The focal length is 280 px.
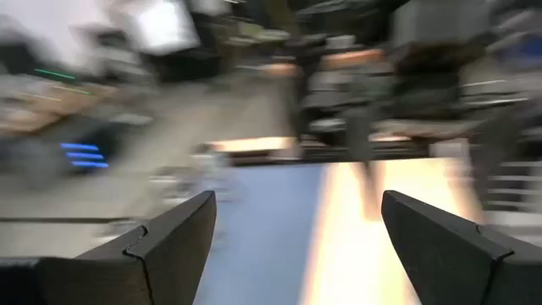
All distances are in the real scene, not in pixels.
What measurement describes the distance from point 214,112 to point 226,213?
10.234 ft

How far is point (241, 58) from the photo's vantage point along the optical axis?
408.5 centimetres

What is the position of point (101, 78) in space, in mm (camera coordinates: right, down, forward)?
(-2397, -1072, 3779)

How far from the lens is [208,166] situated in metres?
0.704

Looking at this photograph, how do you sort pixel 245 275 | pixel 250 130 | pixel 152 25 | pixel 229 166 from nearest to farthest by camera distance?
pixel 245 275 → pixel 229 166 → pixel 250 130 → pixel 152 25

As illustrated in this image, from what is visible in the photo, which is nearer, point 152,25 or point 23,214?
point 23,214

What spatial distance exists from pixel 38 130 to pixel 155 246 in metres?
3.753

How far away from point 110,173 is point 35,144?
84.9cm

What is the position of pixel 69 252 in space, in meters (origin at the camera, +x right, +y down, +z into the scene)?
(-1.470, 0.693, 1.949)

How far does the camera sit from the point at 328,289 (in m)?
0.342

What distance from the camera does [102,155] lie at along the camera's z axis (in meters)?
3.148

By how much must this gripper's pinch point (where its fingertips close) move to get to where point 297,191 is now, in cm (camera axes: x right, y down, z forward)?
(5.8, 8.2, 67.0)

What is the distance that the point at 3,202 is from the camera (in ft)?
9.378

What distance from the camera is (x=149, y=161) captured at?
2905mm

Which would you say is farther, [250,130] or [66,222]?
[250,130]

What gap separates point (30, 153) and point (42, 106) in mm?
531

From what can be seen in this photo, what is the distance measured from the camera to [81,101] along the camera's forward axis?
3347mm

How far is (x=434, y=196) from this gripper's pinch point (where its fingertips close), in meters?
0.405

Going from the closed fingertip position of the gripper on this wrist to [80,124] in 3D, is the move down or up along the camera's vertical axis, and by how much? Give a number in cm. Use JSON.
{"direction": "up", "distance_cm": 37.7}

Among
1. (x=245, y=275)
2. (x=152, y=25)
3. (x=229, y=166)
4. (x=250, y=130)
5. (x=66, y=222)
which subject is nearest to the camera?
(x=245, y=275)

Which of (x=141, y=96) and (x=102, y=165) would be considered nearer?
(x=102, y=165)

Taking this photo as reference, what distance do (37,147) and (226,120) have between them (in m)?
2.015

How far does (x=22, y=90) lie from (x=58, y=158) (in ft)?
2.651

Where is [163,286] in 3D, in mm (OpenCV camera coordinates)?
(-27, 32, 67)

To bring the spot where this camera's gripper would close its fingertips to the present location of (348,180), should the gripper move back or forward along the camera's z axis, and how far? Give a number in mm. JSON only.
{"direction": "forward", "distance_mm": 410}

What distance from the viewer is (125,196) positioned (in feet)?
7.834

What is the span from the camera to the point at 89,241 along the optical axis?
200.0cm
